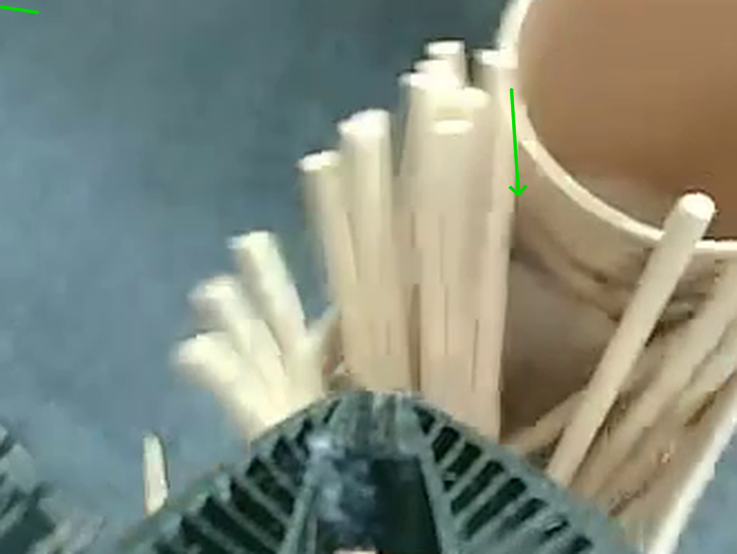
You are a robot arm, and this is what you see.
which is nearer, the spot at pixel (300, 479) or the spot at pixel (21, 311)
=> The spot at pixel (300, 479).
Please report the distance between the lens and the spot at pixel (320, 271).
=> 0.38 metres.
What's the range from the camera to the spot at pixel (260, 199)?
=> 0.39 metres.
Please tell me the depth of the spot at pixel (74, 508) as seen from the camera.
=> 0.33 metres.
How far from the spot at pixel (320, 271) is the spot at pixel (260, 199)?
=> 0.04 metres.
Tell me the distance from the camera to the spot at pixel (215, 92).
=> 0.42 metres.
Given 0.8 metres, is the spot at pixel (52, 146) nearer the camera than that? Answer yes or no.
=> Yes.
